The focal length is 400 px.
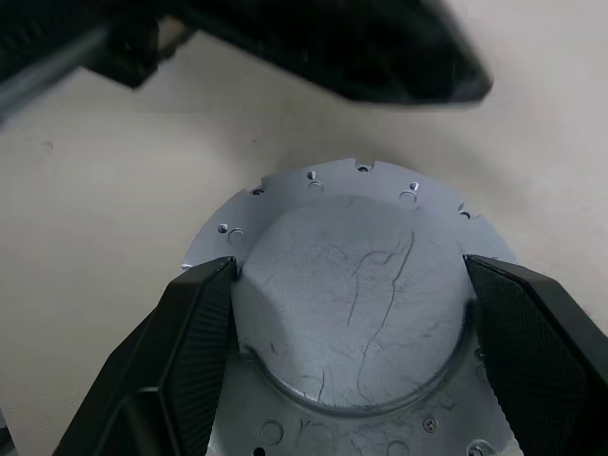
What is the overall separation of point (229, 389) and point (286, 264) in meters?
0.03

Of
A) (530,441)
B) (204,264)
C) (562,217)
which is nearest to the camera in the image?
(530,441)

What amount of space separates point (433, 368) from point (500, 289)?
0.02 metres

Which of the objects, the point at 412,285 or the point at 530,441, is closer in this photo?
the point at 530,441

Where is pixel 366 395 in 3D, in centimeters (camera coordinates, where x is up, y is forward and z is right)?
(-3.5, 8.3, 1.3)

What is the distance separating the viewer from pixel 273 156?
0.16 meters

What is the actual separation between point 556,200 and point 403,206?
0.09m

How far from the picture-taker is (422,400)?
83 mm

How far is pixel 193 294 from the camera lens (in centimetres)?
7.3

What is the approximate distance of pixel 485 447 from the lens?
0.08 m

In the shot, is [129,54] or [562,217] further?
[562,217]

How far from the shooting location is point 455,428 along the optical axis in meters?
0.08

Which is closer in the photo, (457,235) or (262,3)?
(262,3)

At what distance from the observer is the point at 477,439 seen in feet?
0.26

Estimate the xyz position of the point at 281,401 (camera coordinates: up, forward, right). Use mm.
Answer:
(-37, 84, -5)

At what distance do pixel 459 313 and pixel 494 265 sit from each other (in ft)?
0.04

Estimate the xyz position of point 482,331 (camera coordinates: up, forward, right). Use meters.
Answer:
(-0.023, 0.088, 0.040)

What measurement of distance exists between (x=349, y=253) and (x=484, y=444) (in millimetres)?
48

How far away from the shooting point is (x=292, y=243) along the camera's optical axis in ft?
0.32

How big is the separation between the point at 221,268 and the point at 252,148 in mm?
84

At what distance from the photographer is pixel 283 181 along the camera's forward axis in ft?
0.35

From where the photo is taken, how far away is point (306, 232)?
0.10 m

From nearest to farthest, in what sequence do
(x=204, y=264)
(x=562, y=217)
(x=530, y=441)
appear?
(x=530, y=441) → (x=204, y=264) → (x=562, y=217)
